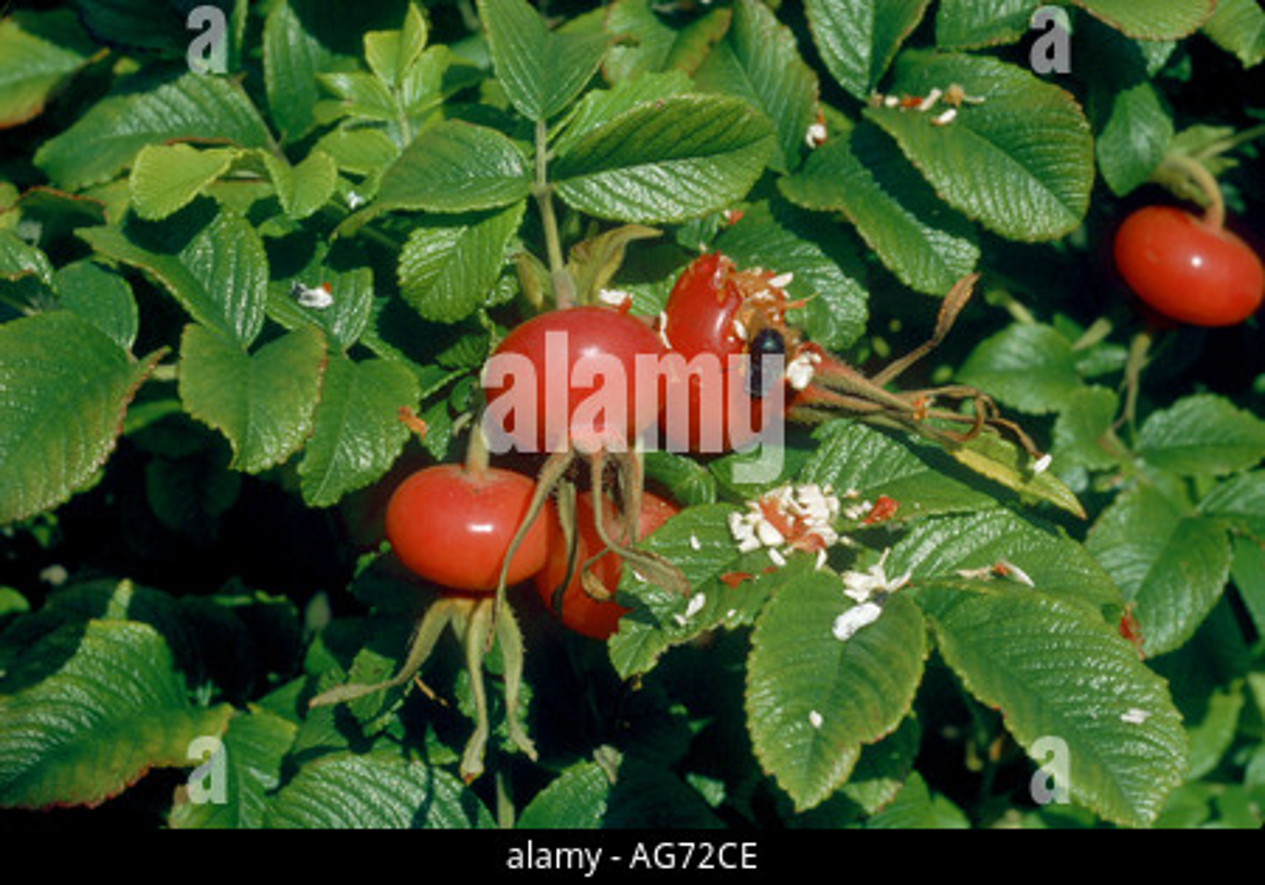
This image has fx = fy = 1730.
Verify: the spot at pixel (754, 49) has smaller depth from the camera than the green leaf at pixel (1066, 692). no
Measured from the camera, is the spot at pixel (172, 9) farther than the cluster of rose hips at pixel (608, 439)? yes
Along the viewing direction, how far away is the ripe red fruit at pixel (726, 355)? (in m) 0.236 m
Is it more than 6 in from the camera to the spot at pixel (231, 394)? yes
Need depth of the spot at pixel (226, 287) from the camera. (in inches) 9.8 in
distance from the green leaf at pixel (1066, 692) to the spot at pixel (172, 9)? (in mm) 175 mm
